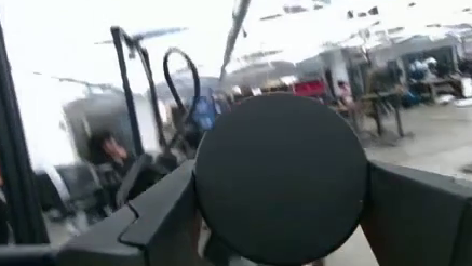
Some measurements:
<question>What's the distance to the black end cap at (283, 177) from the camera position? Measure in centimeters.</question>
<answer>9 cm.</answer>
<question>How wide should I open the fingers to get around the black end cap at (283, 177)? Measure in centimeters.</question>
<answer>4 cm.</answer>
